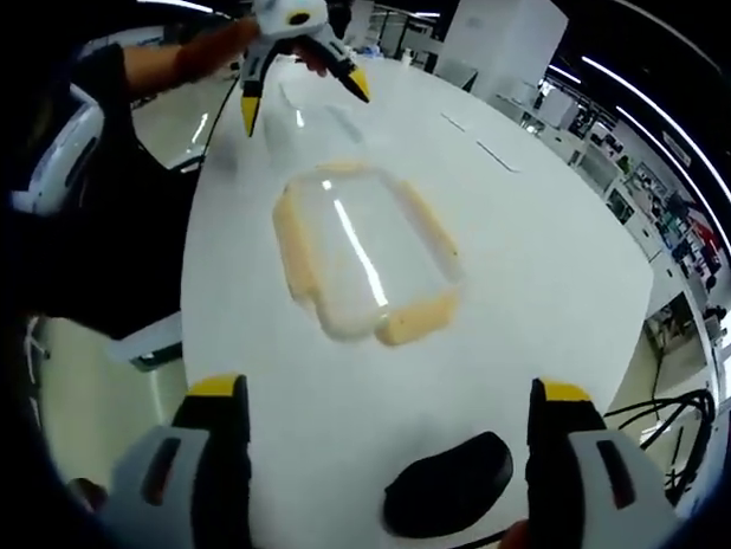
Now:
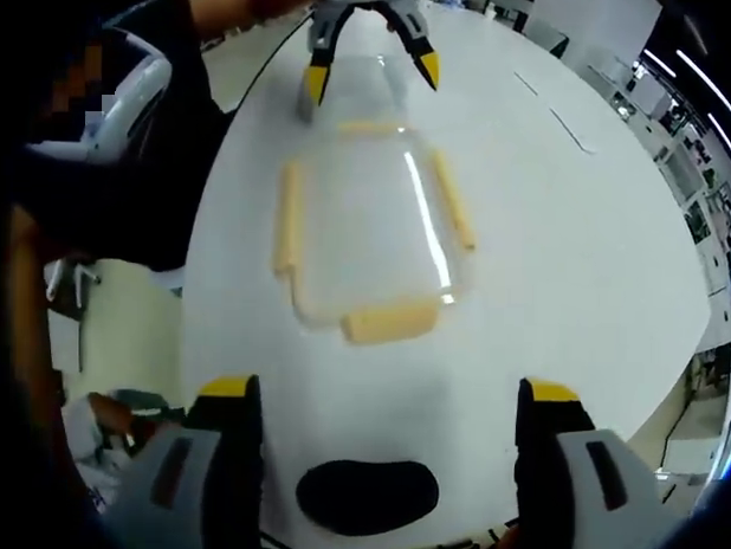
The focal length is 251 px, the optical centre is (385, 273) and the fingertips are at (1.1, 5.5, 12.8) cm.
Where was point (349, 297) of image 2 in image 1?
[376, 307]
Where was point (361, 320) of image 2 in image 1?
[399, 321]
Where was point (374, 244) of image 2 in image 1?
[381, 260]
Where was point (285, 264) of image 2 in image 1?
[306, 287]
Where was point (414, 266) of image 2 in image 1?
[420, 274]
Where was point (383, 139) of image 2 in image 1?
[355, 174]
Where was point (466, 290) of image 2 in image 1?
[464, 288]
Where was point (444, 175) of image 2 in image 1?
[419, 199]
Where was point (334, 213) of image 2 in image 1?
[337, 238]
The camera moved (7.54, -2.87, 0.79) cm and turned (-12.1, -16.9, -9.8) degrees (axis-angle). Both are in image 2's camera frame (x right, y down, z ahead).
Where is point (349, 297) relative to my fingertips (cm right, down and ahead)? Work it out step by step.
In image 1: (376, 307)
Lens distortion: small
Without the rotation = (376, 307) rotated by (12.1, 16.9, 9.8) degrees = (450, 258)
Parallax in x = 450 - 349 = 101 px
Pixels from centre = 450 - 385 = 65 px
Depth = (focal length · move right - pixels from centre · move ahead) / parallax = (251 · 7.54 - 65 · 0.79) / 101 = (1892.54 - 51.35) / 101 = 1841.19 / 101 = 18.2 cm
Right of the camera = (x - centre x) · depth / focal length = (349 - 385) · 18.2 / 251 = -2.6 cm
Down from the camera = (y - centre y) · depth / focal length = (297 - 273) · 18.2 / 251 = 1.7 cm
From the fingertips = (right, down, depth) - fingertips = (-2.6, 1.7, 18.2) - (1.1, 5.5, 12.8) = (-3.7, -3.8, 5.4) cm
If I closed now, would that point be between the fingertips? no
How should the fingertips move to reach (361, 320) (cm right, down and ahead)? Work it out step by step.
In image 1: (399, 321)
Lens distortion: small
Without the rotation = (399, 321) rotated by (12.1, 16.9, 9.8) degrees = (471, 277)
Parallax in x = 471 - 361 = 110 px
Pixels from centre = 471 - 385 = 86 px
Depth = (focal length · move right - pixels from centre · move ahead) / parallax = (251 · 7.54 - 86 · 0.79) / 110 = (1892.54 - 67.94) / 110 = 1824.6 / 110 = 16.6 cm
Right of the camera = (x - centre x) · depth / focal length = (361 - 385) · 16.6 / 251 = -1.6 cm
Down from the camera = (y - centre y) · depth / focal length = (320 - 273) · 16.6 / 251 = 3.1 cm
From the fingertips = (right, down, depth) - fingertips = (-1.6, 3.1, 16.6) - (1.1, 5.5, 12.8) = (-2.7, -2.4, 3.8) cm
If I closed now, would that point be between the fingertips? no
